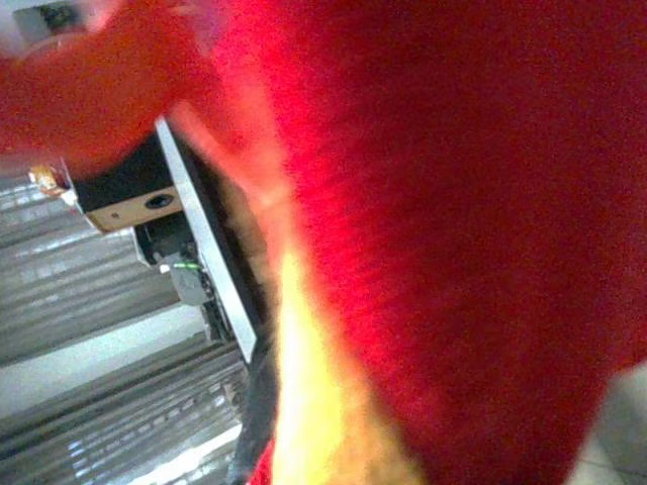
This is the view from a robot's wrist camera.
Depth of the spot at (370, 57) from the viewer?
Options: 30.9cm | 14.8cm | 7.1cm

7.1cm

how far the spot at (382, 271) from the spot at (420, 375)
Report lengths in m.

0.019m

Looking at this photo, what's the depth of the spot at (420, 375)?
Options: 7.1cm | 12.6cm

7.1cm

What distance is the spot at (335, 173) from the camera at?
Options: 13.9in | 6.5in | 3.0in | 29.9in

3.0in

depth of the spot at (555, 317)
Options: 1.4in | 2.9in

2.9in

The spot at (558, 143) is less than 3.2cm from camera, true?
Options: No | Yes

No

